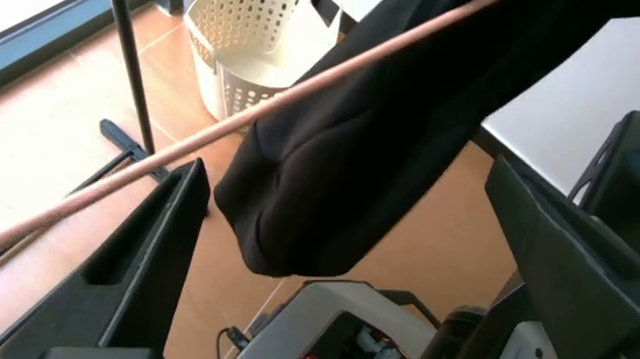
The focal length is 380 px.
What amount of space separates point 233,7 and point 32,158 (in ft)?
2.383

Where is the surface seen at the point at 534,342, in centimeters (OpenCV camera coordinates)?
(17.8, 13.5, 30.8)

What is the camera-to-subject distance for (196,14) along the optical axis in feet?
3.366

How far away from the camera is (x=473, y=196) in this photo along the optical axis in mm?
1456

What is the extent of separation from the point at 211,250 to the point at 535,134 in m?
1.213

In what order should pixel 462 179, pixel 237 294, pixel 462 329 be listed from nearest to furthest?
pixel 462 329
pixel 237 294
pixel 462 179

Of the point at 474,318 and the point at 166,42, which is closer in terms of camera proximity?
the point at 474,318

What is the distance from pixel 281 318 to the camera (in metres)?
0.841

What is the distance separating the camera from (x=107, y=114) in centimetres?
117.8

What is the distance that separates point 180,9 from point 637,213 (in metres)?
1.485

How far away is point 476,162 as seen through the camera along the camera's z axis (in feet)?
5.023

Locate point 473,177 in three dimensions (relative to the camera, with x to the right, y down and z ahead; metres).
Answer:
(0.605, -0.009, 1.495)

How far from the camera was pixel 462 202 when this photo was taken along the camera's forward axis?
56.33 inches

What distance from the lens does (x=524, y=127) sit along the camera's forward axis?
1.406m

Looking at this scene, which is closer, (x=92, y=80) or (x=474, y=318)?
(x=474, y=318)

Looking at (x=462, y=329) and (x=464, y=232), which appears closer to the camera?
(x=462, y=329)

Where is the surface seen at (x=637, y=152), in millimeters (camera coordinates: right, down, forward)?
(356, -30, 420)

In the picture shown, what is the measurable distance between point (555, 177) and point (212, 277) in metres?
1.319

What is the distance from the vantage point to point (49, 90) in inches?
45.45

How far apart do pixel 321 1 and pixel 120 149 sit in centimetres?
76.2

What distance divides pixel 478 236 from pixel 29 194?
1435 mm

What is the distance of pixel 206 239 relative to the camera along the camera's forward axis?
1.102 meters

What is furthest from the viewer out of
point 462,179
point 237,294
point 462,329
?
point 462,179
